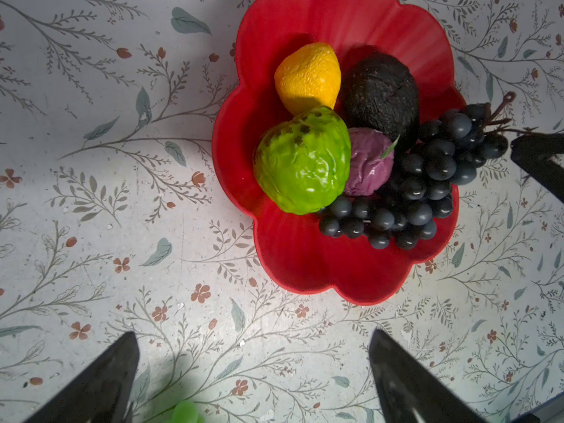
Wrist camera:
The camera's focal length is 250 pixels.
Input: Going from the bottom of the image toward the top, which do you get to later: the black avocado or the bright green bumpy fruit near 302,156?
1) the bright green bumpy fruit 2) the black avocado
Output: 2)
Input: Which way should the wrist camera pan, left or right, to push the black avocado out of the image soonest?
1) right 2) left
Output: 2)
